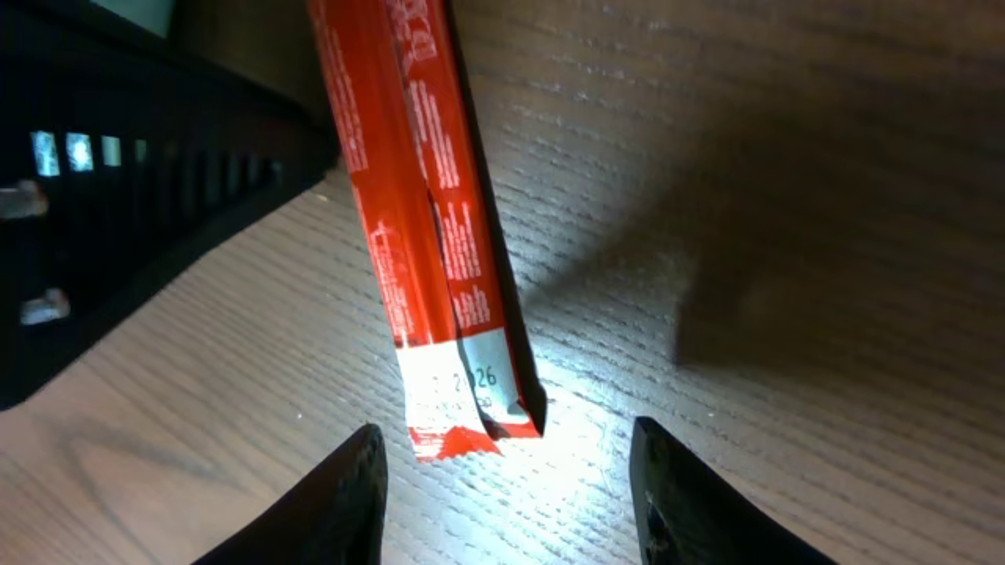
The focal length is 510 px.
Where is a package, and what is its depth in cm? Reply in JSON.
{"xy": [385, 49], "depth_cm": 10.6}
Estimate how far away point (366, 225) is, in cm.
11.3
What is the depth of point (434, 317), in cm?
11.1
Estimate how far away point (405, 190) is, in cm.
10.9
